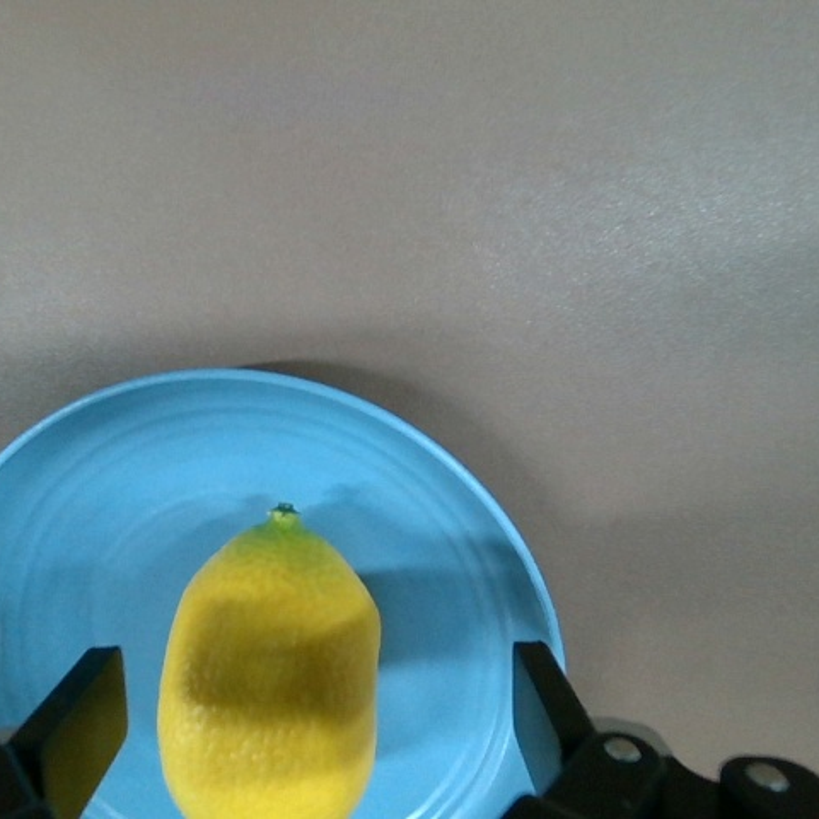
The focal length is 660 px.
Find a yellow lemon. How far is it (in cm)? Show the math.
Position in the image: (270, 667)
Opposite edges: (164, 662), (377, 662)
Span in the image = 377 − 164 = 213 px
Actual span ≈ 5.5 cm
Distance = focal length × actual span ÷ span in the image = 660 × 5.5 ÷ 213 = 17.0 cm
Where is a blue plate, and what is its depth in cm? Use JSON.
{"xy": [72, 531], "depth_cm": 20.7}
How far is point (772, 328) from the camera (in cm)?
19.6
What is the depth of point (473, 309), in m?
0.202
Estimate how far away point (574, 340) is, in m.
0.201
